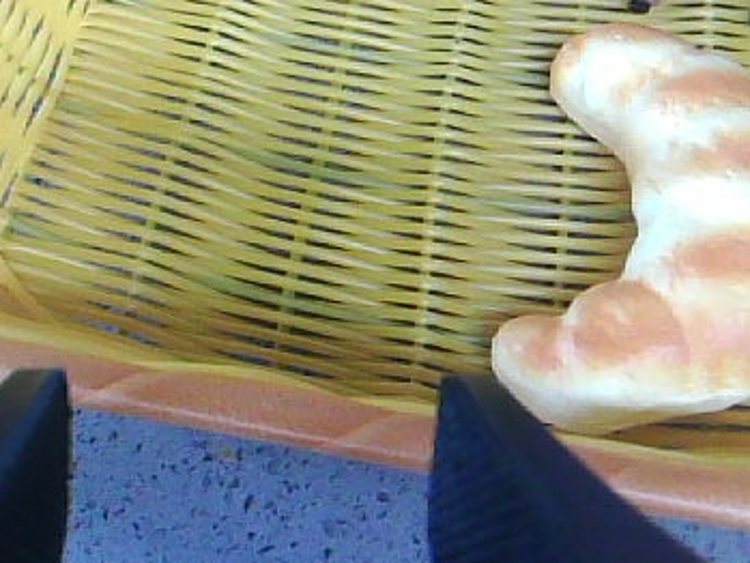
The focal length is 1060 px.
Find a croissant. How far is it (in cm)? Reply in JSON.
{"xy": [740, 258], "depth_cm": 24.0}
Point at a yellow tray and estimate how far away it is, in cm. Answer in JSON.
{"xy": [166, 108], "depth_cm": 30.0}
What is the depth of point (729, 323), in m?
0.236
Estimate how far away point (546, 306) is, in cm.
27.0
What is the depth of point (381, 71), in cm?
30.6
